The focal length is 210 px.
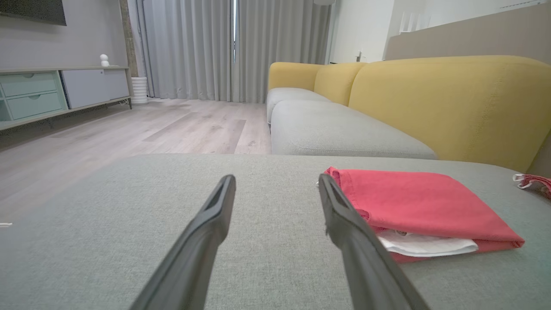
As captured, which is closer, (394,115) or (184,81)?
(394,115)

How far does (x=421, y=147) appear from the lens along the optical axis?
2.414ft

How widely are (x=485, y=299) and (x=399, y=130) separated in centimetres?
86.3

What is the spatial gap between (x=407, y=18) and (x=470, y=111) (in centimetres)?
139.6

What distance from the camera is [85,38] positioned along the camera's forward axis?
2.16 metres

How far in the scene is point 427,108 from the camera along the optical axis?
0.84 m

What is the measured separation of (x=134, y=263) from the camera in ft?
0.66

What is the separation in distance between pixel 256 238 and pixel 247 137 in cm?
163.6

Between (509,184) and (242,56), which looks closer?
(509,184)

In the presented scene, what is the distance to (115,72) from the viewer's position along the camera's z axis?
88.31 inches

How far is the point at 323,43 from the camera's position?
3349 millimetres

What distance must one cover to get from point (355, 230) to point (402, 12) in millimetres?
2158

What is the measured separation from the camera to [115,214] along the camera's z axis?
0.27 meters

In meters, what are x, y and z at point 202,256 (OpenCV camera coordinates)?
(-0.023, 0.029, 0.066)

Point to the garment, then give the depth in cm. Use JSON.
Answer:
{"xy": [422, 202], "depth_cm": 26.7}

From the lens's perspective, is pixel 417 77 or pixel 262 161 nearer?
pixel 262 161

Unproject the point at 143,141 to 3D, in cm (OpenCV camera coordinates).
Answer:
(-99.2, -16.7, 156.4)

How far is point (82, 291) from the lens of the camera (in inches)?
6.85
